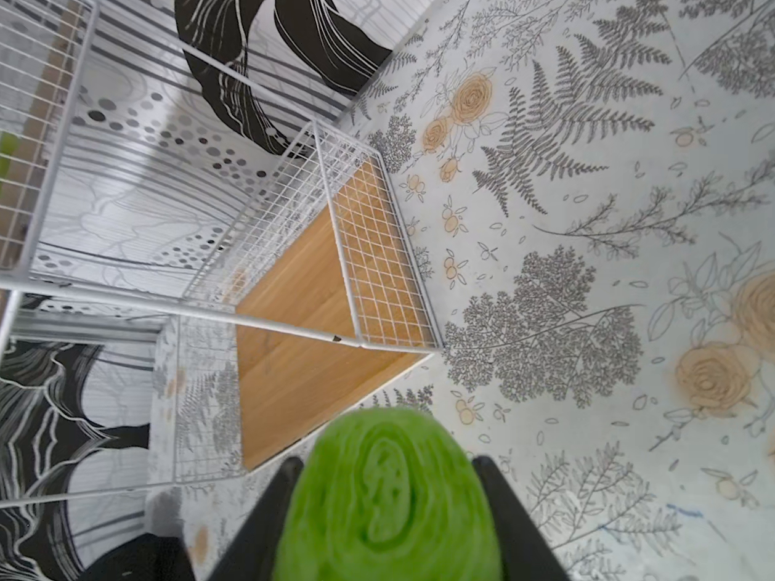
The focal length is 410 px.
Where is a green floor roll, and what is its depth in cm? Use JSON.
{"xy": [387, 541], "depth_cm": 7.3}
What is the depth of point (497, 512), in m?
0.07
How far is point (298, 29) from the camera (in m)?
0.43
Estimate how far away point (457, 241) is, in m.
0.32
